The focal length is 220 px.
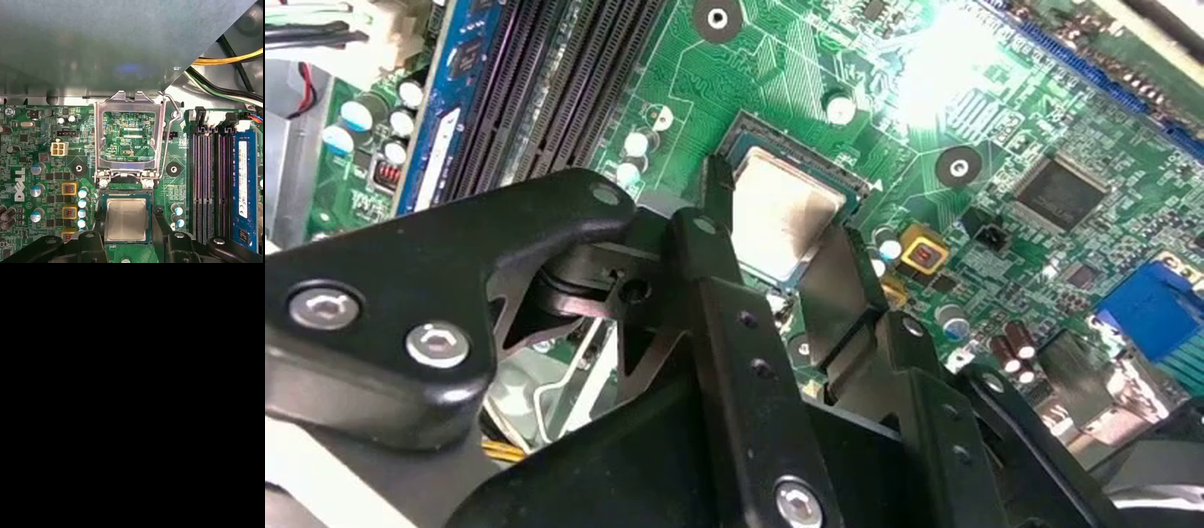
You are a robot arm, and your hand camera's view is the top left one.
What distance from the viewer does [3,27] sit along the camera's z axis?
0.225ft

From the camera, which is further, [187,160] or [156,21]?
[187,160]

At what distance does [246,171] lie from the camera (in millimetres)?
156

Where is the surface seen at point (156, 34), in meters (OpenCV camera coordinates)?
(0.008, -0.033, 0.075)

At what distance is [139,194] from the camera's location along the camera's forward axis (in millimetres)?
168

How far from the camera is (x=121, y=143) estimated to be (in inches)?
6.84

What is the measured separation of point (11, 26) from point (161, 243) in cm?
11.9

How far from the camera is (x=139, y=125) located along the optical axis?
17.6 centimetres

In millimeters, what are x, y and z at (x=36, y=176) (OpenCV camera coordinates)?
(-75, 36, 166)

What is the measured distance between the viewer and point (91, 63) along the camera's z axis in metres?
0.102

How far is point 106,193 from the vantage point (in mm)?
167

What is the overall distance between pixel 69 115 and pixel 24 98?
4.3cm

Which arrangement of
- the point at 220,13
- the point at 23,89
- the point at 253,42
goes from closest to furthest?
the point at 220,13 < the point at 23,89 < the point at 253,42

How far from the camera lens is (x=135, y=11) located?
62 millimetres

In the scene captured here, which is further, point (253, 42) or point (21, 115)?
point (253, 42)

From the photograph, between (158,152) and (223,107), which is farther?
(223,107)

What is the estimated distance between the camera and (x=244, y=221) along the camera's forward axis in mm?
158

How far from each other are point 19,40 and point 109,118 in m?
0.102

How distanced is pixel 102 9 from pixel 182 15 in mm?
23

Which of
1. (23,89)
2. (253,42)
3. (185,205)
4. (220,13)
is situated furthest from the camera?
(253,42)

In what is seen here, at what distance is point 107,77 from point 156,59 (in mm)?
36

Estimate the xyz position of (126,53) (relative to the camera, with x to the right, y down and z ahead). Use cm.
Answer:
(-0.2, -3.3, 9.2)

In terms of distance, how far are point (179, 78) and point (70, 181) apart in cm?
12.4
